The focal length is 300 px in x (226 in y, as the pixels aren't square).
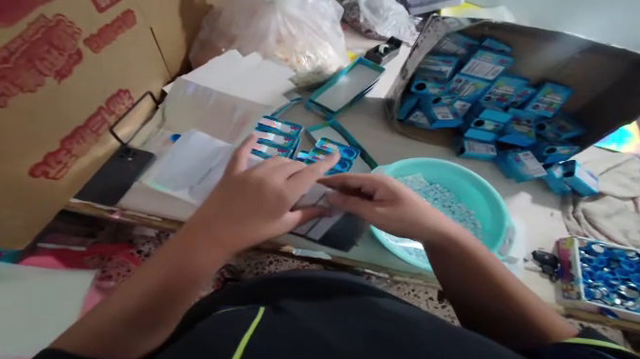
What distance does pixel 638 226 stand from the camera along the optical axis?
865 mm

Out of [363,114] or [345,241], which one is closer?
[345,241]

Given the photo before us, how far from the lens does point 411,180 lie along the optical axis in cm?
74.1

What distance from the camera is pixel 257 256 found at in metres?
1.34

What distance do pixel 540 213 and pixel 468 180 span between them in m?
0.31

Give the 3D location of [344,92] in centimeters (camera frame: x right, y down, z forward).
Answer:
(6.2, -30.4, 78.3)

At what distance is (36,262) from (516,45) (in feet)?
4.53

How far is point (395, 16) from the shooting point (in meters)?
0.89

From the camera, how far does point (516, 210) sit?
2.700 feet

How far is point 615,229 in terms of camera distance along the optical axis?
2.734 ft

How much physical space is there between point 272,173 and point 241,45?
0.62 m

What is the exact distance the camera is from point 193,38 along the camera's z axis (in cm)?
71.1

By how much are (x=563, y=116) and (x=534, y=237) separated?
0.44m

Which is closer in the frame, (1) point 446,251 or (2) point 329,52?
(1) point 446,251

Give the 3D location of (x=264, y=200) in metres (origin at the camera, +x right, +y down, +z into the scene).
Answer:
(-0.049, 0.024, 0.266)

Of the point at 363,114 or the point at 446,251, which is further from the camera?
the point at 363,114

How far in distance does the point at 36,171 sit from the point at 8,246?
0.594 ft

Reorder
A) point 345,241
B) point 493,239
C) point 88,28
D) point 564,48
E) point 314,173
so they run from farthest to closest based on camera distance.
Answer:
point 564,48 > point 493,239 > point 88,28 > point 345,241 > point 314,173

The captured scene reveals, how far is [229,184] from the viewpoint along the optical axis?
0.920ft

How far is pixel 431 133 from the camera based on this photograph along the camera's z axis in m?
0.88

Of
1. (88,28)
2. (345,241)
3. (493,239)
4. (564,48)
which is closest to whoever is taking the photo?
(345,241)

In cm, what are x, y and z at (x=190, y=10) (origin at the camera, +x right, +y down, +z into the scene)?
(-29.3, -50.5, 65.1)

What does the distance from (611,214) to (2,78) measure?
1314mm
